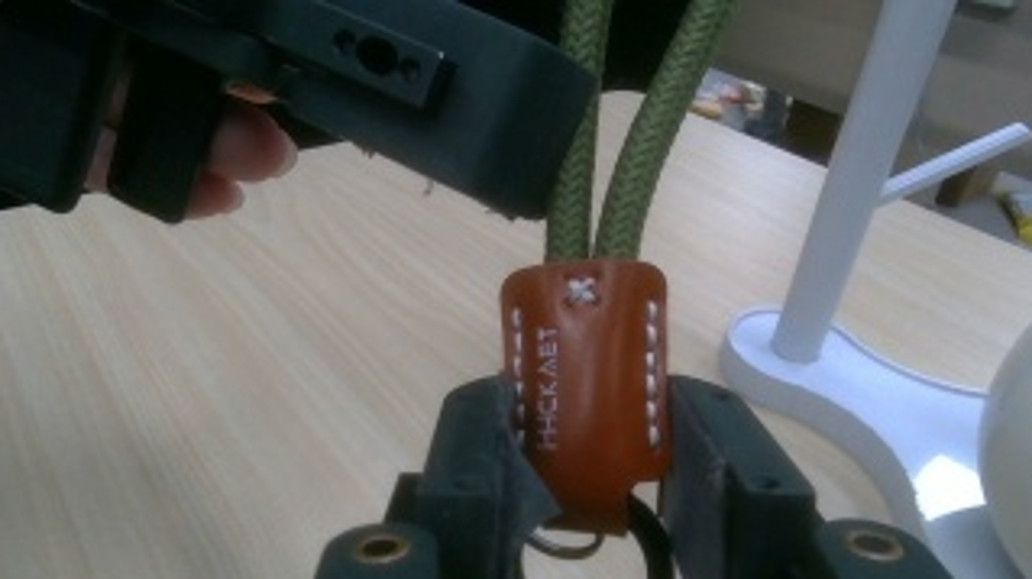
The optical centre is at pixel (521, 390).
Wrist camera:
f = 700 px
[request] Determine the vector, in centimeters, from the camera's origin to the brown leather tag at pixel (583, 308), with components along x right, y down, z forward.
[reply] (0.8, -1.0, 9.0)
